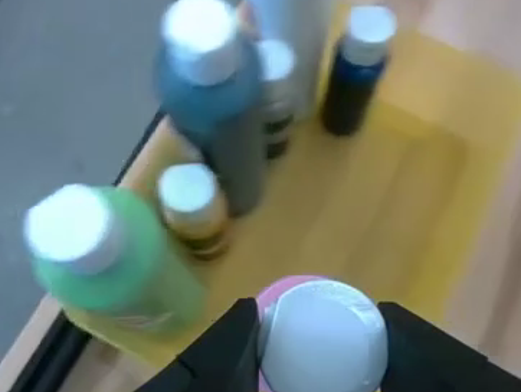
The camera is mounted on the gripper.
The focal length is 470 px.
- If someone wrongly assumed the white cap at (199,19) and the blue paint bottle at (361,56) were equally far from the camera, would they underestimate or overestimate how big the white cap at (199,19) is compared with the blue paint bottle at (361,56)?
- overestimate
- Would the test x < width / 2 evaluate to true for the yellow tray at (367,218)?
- no
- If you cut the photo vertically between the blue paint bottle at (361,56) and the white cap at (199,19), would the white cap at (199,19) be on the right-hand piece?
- no
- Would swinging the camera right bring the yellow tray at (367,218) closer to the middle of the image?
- yes
